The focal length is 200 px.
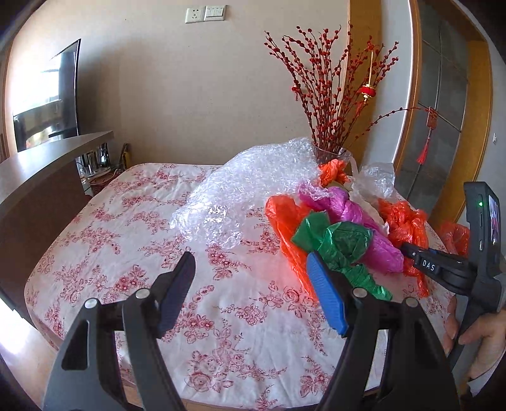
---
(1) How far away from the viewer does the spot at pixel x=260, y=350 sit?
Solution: 0.126 m
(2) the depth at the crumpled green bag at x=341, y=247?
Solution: 0.180 m
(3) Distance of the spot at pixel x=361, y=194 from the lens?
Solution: 0.297 m
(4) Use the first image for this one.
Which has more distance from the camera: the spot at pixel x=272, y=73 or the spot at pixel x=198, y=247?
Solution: The spot at pixel x=272, y=73
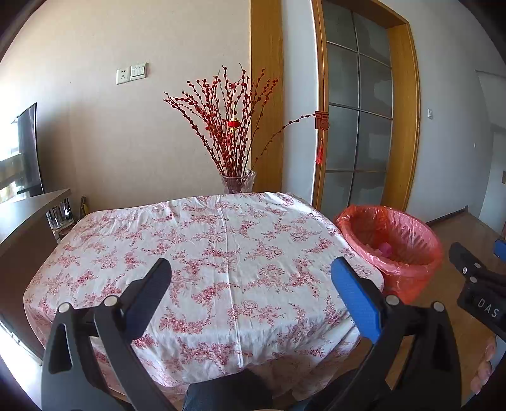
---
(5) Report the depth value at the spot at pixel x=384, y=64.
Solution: 1.046 m
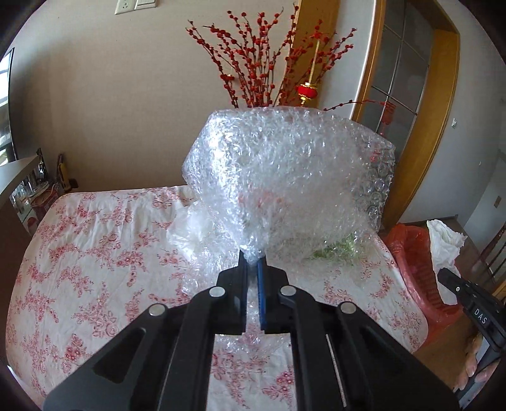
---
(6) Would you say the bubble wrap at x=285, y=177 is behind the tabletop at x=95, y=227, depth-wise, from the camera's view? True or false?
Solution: False
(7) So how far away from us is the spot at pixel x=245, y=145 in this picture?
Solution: 0.105 m
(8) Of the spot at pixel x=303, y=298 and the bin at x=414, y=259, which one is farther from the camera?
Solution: The bin at x=414, y=259
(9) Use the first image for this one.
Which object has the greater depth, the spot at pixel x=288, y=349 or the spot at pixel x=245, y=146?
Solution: The spot at pixel x=245, y=146
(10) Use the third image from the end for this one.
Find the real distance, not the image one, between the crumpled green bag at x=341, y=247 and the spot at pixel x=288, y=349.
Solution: 0.112 m
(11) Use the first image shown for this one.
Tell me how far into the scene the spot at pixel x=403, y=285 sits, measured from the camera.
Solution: 0.180 m
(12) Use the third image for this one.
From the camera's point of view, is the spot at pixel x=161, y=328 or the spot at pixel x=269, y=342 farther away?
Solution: The spot at pixel x=269, y=342
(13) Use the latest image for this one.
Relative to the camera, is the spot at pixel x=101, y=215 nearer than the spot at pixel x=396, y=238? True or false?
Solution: True
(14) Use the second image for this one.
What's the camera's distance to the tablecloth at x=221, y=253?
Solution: 0.337 m
